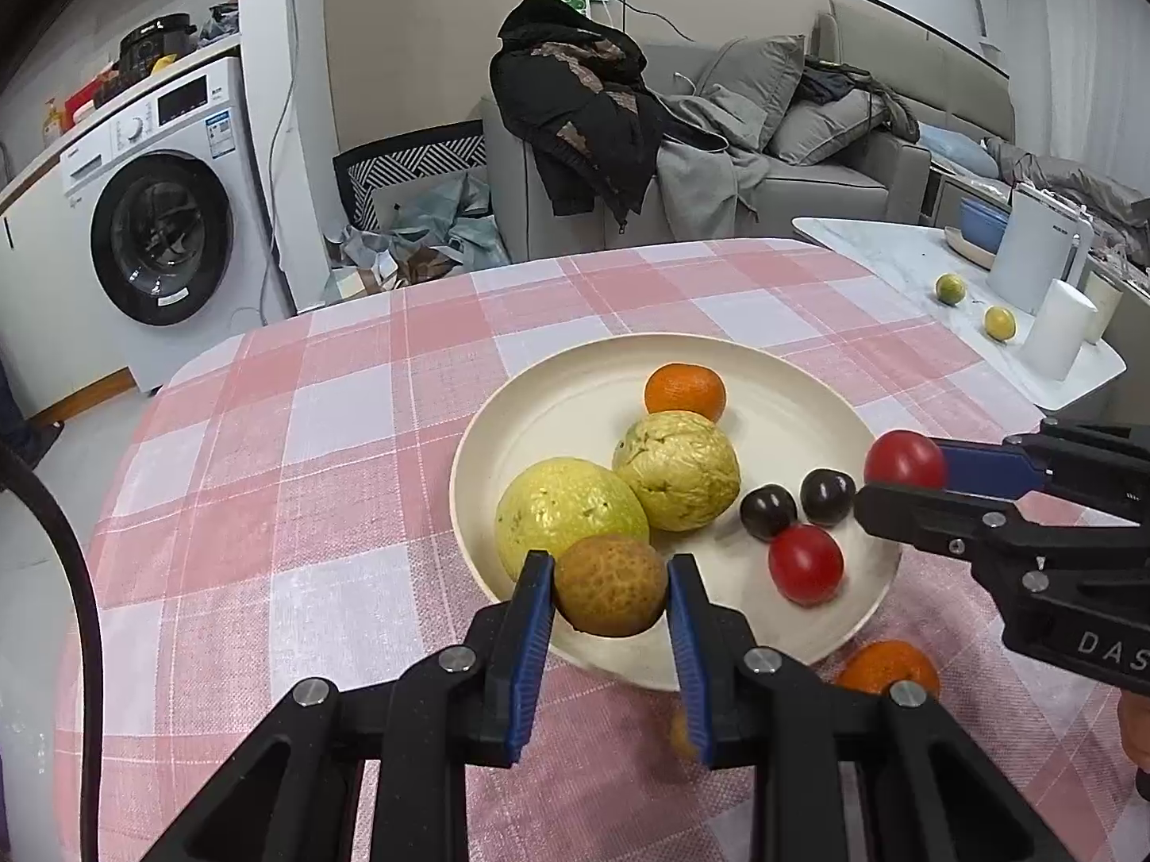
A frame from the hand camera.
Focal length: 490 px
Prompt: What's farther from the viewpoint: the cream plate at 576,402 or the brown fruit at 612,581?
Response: Probably the cream plate.

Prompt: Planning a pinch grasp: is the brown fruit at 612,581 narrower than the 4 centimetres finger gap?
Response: Yes

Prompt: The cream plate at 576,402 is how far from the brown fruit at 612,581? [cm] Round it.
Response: My estimate is 16 centimetres.

